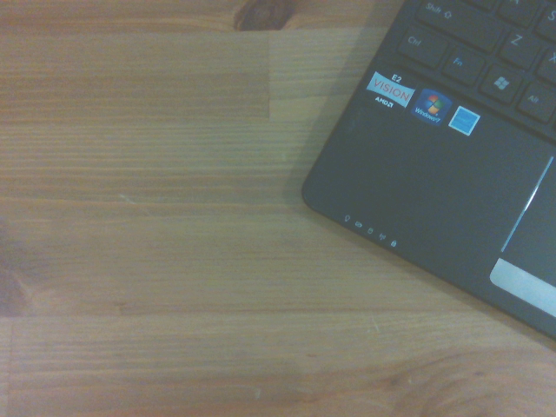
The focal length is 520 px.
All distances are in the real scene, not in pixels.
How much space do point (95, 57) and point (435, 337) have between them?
191 mm

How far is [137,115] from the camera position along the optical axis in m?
0.234

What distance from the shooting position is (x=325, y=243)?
22.0 cm

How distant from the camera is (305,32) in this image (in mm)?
238

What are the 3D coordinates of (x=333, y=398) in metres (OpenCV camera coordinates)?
(0.023, 0.073, 0.209)

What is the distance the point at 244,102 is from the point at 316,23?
0.049m

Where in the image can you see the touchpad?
(525,283)

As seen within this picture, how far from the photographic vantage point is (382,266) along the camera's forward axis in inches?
8.53

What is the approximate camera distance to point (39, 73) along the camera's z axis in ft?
0.784

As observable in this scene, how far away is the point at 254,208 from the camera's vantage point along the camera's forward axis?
0.734 feet

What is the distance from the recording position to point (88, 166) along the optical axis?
9.07 inches

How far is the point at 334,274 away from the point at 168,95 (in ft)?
0.352

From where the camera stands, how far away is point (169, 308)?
218mm

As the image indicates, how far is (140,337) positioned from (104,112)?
0.100m

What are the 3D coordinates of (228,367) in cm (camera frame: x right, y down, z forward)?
(-1.9, 6.2, 21.3)
